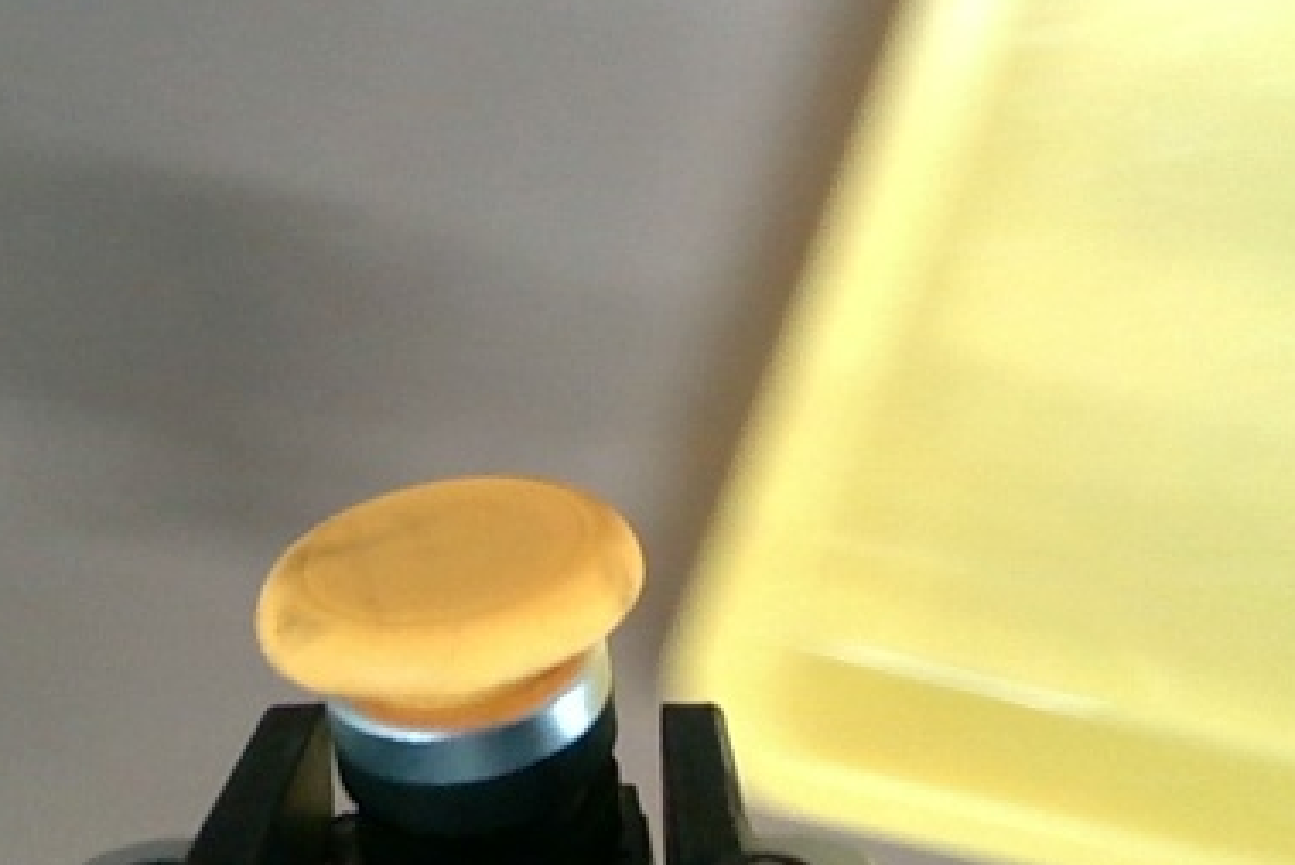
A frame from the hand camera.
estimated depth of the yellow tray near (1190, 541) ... 29 centimetres
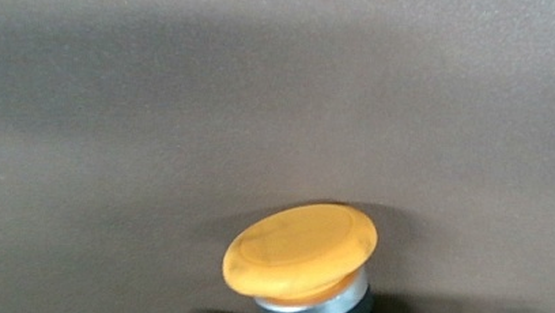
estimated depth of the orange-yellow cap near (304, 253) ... 13 centimetres
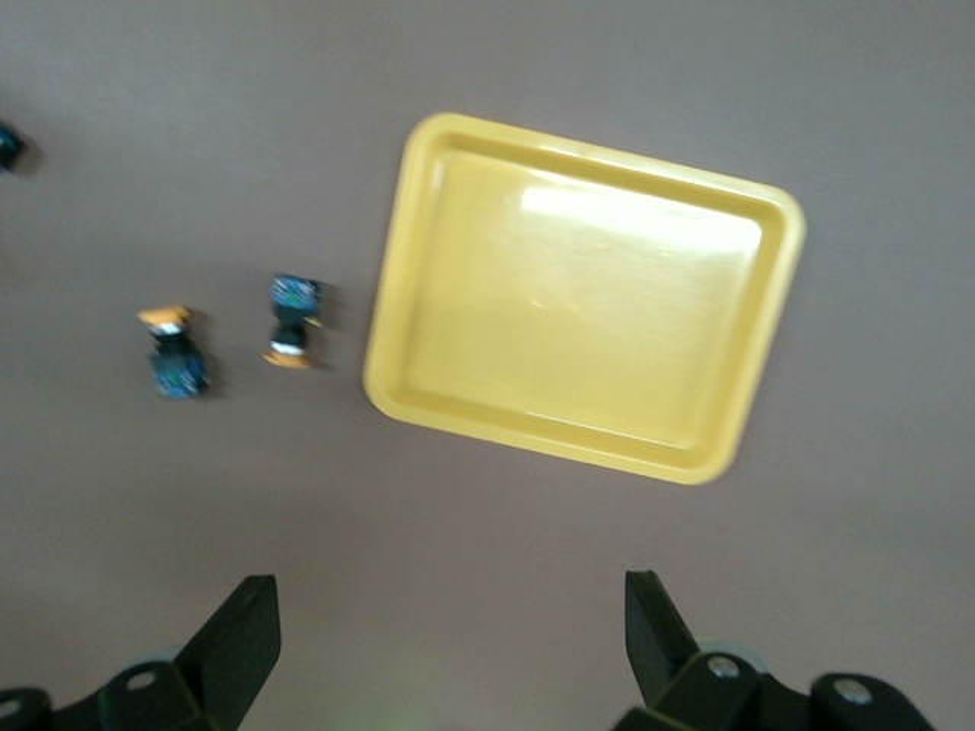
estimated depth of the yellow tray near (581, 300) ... 53 centimetres
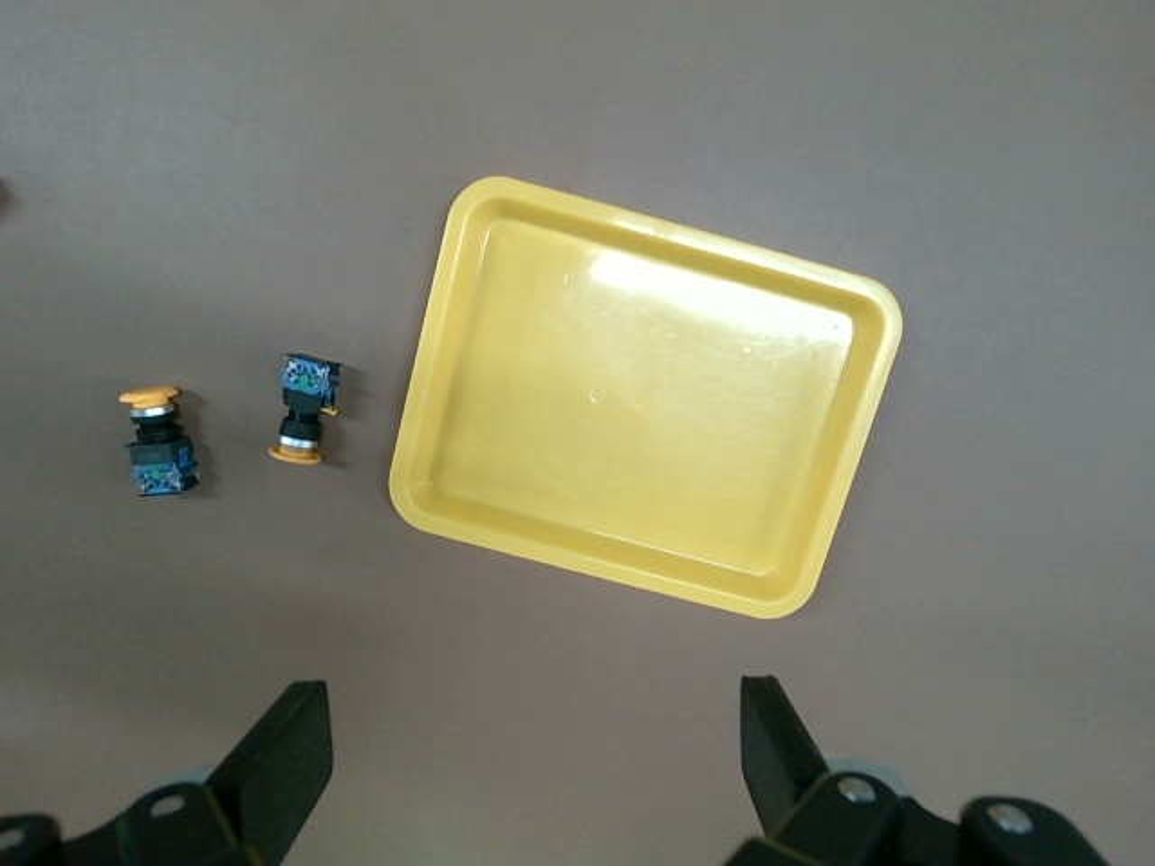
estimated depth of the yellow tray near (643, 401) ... 53 centimetres
